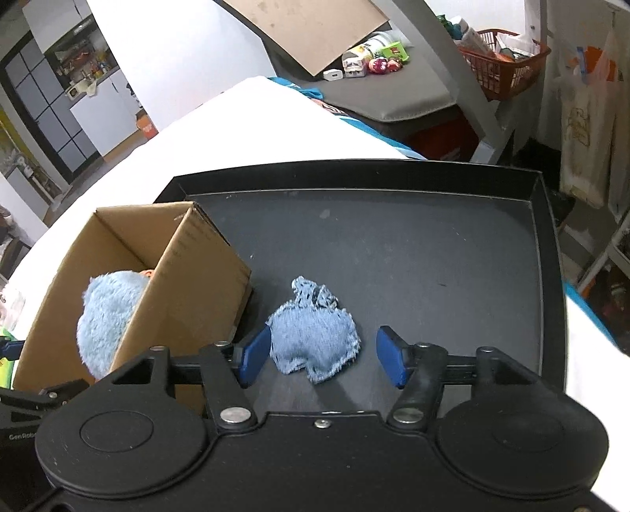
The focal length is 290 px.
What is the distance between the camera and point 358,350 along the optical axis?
179mm

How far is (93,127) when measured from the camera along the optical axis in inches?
70.84

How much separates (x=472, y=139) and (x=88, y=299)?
0.714 m

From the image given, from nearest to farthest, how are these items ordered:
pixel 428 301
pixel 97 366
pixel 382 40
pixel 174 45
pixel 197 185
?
pixel 97 366 → pixel 428 301 → pixel 197 185 → pixel 382 40 → pixel 174 45

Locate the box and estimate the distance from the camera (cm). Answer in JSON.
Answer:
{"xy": [189, 276], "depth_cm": 15.7}

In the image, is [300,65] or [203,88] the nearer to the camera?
[300,65]

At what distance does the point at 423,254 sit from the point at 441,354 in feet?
0.431

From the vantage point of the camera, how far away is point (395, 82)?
1.577ft

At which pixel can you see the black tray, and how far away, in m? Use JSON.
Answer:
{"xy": [394, 236], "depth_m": 0.224}

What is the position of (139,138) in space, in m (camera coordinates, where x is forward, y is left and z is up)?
(2.014, 1.596, 1.059)

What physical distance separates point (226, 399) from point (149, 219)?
180mm

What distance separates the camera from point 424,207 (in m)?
0.231

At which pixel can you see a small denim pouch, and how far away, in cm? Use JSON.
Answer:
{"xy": [315, 339], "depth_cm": 17.5}

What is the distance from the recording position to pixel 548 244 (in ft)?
0.526

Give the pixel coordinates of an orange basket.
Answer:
(504, 59)

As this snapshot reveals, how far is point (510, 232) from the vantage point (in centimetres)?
19.4

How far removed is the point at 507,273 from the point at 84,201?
819mm

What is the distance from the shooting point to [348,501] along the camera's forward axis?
34mm

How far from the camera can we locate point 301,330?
7.06 inches

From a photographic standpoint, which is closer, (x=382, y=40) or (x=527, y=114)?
(x=527, y=114)

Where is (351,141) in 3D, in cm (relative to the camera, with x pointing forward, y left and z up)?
(30.7, -3.2, 13.3)
